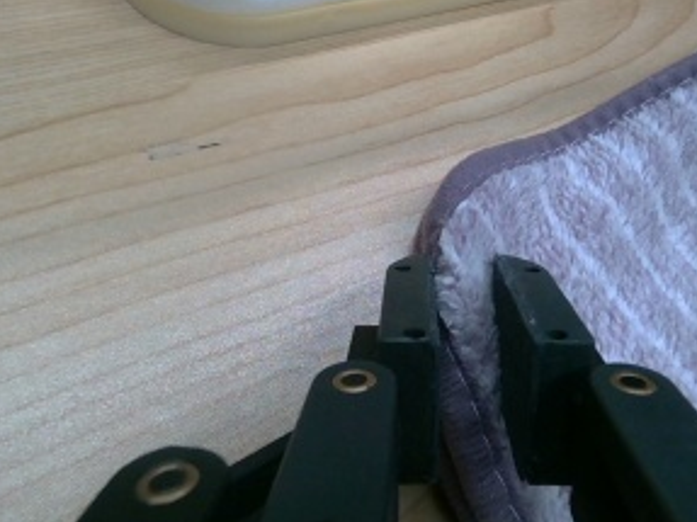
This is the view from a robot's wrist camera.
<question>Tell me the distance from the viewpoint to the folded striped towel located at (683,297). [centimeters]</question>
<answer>approx. 11 cm</answer>
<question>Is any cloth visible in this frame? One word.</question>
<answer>Yes</answer>
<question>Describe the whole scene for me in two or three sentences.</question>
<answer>A black two-finger gripper is positioned over the edge of a fuzzy purple-grey cloth with a darker stitched border. The cloth lies on a light wood-grain surface. Part of a cream-rimmed object shows at the top of the frame.</answer>
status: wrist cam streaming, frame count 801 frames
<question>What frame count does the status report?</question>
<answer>801 frames</answer>
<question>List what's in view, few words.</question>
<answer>Gripper fingers, purple-grey cloth, wooden surface, part of a cream-rimmed object</answer>
